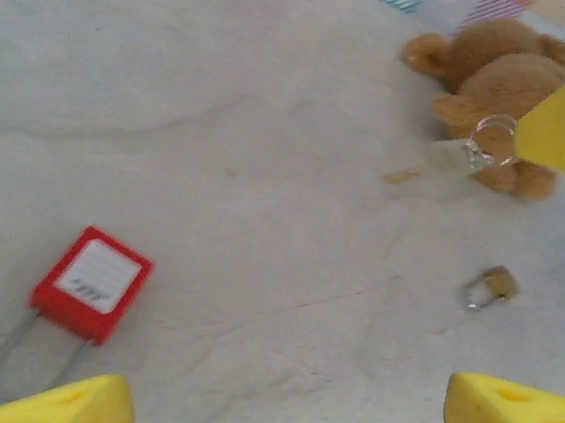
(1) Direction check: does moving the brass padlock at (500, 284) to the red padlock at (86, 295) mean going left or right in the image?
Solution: Left
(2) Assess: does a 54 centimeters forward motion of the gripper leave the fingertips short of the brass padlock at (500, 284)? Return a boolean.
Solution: False
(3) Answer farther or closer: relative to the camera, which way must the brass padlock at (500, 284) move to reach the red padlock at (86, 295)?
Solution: Closer
